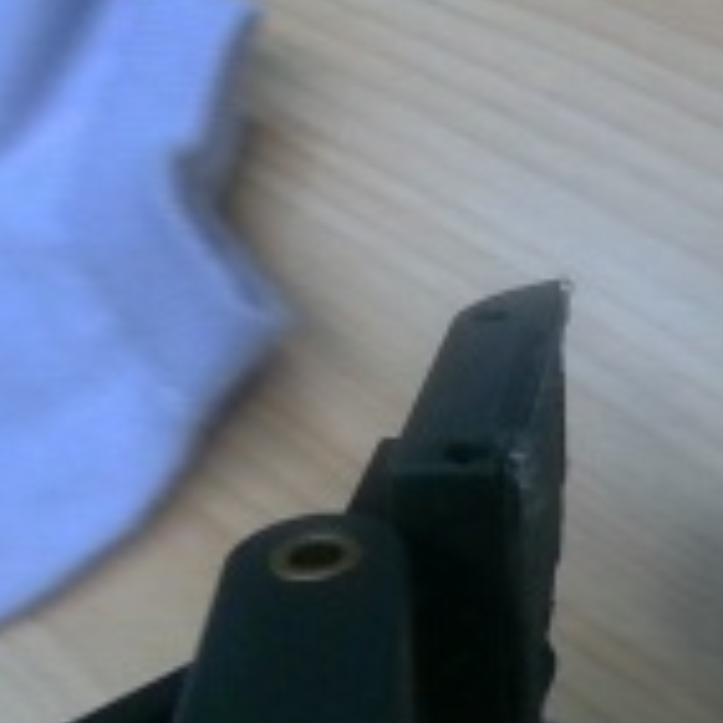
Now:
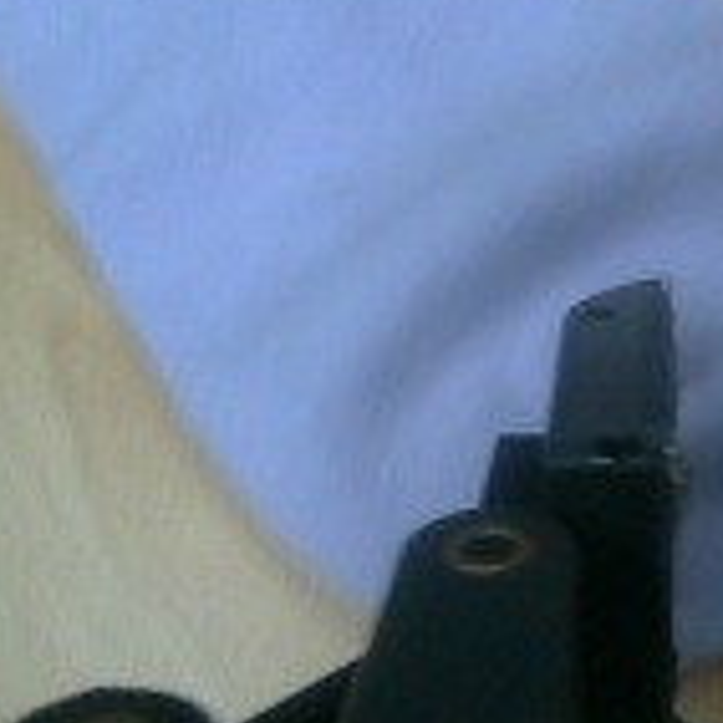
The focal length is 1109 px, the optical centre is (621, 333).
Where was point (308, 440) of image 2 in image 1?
[162, 459]
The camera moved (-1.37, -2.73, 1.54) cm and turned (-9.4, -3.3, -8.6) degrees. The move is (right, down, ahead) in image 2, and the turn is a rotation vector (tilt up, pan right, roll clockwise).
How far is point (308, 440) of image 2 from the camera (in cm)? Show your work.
Match in image 1: (162, 459)
Lens distortion: small
With the camera's turn undone = (162, 459) rotated by (9.4, 3.3, 8.6) degrees = (235, 213)
Shift in y = 213 - 440 = -227 px
Pixels from centre = 213 - 333 = -120 px
Depth = (focal length × move down - pixels from centre × move ahead) / shift = (1109 × (-2.73) - (-120) × 1.54) / (-227) = (-3027.57 - (-184.8)) / (-227) = -2842.77 / (-227) = 12.5 cm
